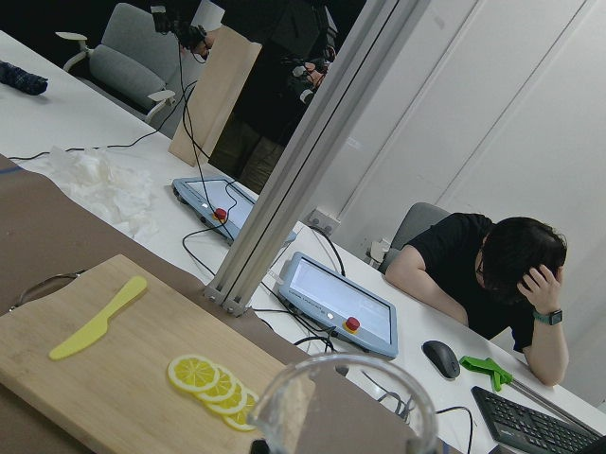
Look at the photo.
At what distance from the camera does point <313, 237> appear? 1.32m
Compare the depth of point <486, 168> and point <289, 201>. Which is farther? point <486, 168>
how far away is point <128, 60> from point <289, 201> 2.14m
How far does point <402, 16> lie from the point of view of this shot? 0.48m
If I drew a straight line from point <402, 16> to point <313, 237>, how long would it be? 0.88m
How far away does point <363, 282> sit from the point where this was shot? 1.23m
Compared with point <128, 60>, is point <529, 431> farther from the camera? no
